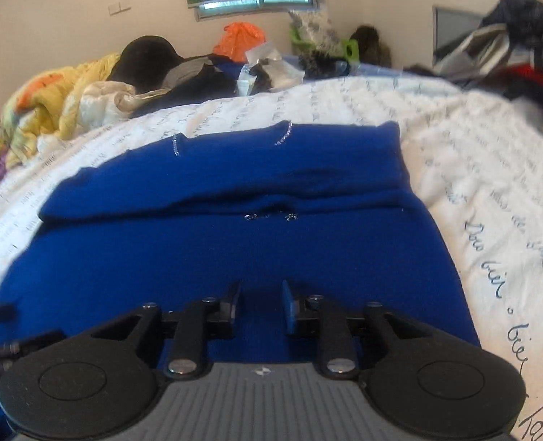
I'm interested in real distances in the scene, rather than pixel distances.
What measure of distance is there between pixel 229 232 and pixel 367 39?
8.744 ft

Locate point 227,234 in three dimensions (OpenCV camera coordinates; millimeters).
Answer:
(-34, 11, 209)

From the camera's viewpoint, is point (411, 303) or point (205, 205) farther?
point (205, 205)

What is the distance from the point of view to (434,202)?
0.714 ft

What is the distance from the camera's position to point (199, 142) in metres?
0.371

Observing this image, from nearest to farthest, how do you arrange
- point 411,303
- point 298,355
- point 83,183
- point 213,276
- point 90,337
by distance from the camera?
point 90,337, point 298,355, point 411,303, point 213,276, point 83,183

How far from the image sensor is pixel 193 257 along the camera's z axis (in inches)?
7.59

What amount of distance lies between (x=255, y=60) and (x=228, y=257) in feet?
2.223

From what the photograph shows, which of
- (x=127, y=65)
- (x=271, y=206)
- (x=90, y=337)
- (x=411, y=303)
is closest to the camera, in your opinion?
(x=90, y=337)

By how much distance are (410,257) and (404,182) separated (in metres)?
0.091

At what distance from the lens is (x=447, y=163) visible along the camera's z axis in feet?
0.881

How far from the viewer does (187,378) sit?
5.2 centimetres

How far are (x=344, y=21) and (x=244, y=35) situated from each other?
5.006 feet

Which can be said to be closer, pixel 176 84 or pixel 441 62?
pixel 176 84

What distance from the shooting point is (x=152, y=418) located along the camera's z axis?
3.7 centimetres

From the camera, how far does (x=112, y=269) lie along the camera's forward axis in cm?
19.0

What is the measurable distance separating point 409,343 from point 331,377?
0.082 feet

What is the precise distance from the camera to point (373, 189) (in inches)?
8.83

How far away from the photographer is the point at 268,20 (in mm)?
1825

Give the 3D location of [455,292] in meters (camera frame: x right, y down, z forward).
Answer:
(0.117, 0.045, 0.138)

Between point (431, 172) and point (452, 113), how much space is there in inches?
10.74

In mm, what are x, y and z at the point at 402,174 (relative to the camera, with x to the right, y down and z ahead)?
(127, -44, 236)

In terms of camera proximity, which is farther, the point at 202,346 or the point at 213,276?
the point at 213,276
